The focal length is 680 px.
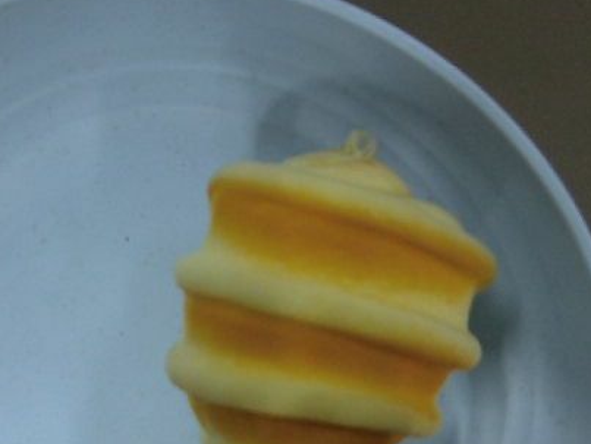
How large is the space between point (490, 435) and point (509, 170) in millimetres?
66

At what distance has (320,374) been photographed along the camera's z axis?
0.124 meters

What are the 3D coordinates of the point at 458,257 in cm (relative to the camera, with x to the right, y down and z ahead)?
(3.2, 0.7, 13.6)

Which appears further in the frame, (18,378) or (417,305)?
(18,378)

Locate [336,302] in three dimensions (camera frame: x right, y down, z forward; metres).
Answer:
(0.007, 0.015, 0.124)

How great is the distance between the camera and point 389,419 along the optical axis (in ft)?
0.422

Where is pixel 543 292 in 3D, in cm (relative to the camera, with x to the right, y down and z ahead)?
(5.7, 1.6, 16.1)

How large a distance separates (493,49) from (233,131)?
0.061 m

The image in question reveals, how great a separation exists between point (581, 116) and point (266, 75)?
0.071 metres

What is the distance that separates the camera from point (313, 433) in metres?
0.127

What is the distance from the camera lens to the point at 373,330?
0.125 metres

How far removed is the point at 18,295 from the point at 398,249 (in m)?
0.102

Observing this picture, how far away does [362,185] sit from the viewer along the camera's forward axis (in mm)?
138

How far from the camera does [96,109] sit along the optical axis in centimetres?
16.0

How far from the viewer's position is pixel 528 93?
15.8cm

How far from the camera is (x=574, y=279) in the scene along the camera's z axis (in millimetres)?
158

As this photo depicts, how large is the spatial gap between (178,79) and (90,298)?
0.197ft

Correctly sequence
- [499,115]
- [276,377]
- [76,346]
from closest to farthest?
1. [276,377]
2. [499,115]
3. [76,346]

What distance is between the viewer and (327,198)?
128 mm

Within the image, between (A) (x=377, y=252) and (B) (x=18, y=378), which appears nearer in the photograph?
(A) (x=377, y=252)

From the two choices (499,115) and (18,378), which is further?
(18,378)

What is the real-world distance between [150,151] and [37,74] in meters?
0.031

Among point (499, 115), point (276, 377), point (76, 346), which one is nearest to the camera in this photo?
point (276, 377)
